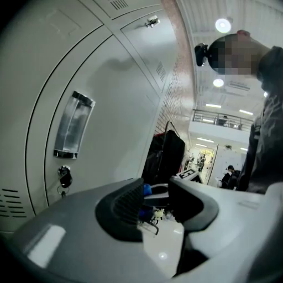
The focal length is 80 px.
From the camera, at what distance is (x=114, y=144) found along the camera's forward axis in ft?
0.630

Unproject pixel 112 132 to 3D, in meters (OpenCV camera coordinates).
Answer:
(-0.064, -0.020, 0.181)

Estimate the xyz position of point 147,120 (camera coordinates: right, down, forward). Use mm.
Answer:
(18, -71, 273)

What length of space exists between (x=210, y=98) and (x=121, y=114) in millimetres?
5454

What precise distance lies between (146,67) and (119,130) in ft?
0.663

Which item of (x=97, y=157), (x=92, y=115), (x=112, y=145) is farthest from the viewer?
(x=112, y=145)

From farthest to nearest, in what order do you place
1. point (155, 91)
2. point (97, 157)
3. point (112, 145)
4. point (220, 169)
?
point (220, 169), point (155, 91), point (112, 145), point (97, 157)

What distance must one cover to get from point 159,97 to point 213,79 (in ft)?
15.607

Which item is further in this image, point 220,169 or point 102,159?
point 220,169

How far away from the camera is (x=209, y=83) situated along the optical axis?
272.9cm

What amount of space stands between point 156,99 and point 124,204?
0.325 metres

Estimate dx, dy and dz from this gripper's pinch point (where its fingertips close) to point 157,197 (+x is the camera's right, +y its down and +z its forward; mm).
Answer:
(13, 98, 89)

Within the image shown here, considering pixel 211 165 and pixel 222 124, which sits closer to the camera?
pixel 211 165

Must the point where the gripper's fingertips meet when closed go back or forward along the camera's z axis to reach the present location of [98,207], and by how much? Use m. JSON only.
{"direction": "back", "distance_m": 0.059}

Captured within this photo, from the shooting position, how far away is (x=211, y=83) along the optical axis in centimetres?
266.9

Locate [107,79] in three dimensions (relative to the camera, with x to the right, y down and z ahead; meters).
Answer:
(-0.069, -0.116, 0.135)

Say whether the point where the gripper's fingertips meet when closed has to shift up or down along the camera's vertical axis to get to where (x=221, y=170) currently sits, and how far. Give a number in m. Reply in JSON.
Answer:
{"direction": "down", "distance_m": 1.149}

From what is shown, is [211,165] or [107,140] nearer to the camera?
[107,140]

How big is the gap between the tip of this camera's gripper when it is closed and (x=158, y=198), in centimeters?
13.3

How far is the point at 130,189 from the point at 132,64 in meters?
0.252

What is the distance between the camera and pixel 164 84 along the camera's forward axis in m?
0.310

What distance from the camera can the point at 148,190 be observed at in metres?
0.217

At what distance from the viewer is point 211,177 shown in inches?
97.13

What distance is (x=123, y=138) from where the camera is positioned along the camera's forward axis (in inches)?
8.27

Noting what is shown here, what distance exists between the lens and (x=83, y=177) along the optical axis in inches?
5.74

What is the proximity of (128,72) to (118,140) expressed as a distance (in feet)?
0.538

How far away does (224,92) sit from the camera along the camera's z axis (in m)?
2.533
